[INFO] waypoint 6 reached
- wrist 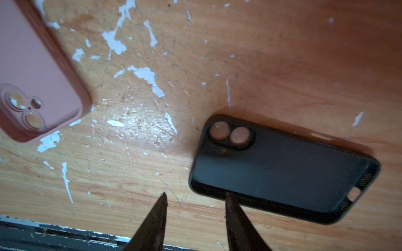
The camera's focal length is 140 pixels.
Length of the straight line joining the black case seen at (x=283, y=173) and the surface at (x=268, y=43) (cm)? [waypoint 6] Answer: 10.1 centimeters.
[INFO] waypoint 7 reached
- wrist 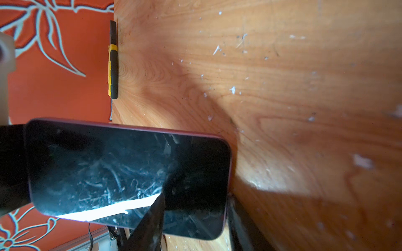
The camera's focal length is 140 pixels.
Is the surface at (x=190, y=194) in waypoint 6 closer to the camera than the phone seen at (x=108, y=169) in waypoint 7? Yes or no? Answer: No.
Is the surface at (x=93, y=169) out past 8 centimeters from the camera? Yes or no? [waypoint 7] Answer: Yes.
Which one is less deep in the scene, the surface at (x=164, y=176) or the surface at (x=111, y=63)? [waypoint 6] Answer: The surface at (x=111, y=63).
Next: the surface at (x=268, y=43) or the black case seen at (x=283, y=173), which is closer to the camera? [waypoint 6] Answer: The surface at (x=268, y=43).
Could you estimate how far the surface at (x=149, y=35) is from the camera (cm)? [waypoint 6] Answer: 9.7 centimeters.
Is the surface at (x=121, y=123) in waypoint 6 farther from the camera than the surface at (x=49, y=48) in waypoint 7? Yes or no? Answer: No.
